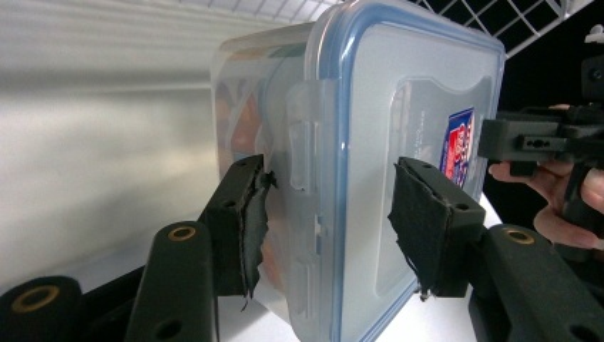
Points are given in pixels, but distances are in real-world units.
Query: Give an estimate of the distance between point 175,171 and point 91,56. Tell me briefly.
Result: Close to 3.2 inches.
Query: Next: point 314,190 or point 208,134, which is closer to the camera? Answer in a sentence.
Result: That would be point 314,190.
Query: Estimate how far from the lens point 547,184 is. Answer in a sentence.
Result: It's roughly 9.5 inches from the lens.
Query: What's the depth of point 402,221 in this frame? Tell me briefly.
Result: 3.8 inches.
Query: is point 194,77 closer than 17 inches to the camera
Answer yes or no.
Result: Yes
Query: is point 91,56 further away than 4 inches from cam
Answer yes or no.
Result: Yes
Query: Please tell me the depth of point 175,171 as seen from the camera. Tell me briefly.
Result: 6.6 inches from the camera.
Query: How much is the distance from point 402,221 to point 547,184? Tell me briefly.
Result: Roughly 8.6 inches.
